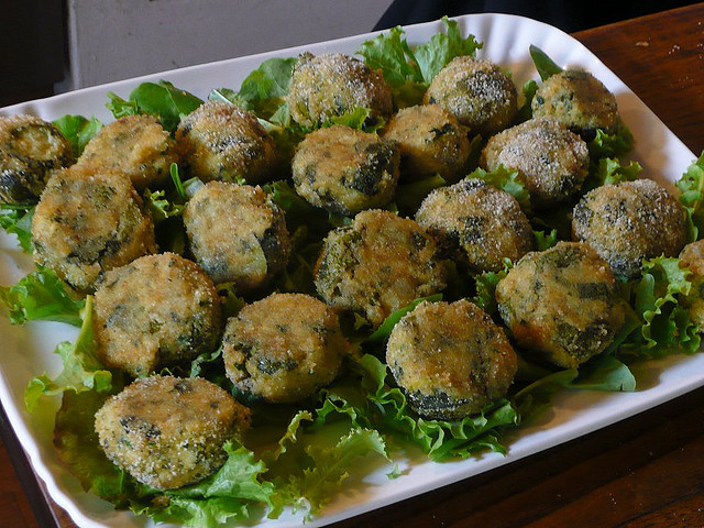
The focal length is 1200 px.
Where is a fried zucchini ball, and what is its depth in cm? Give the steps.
Position in the image: (169, 429)
Edges: (98, 436), (249, 422)
Apparent span = sqrt((249 - 98)**2 + (436 - 422)**2) = 152 px
Real span ~ 4.9 cm
Distance from the camera = focal length * real span / apparent span = 1200 * 4.9 / 152 = 38.7 cm
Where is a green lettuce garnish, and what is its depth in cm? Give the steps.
Position in the image: (433, 430)
Edges: (367, 396), (505, 448)
Apparent span = sqrt((505 - 367)**2 + (448 - 396)**2) = 147 px
Real span ~ 5.0 cm
Distance from the camera = focal length * real span / apparent span = 1200 * 5.0 / 147 = 40.8 cm
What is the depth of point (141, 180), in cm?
46.8
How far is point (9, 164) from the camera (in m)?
0.461
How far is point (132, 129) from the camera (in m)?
0.477
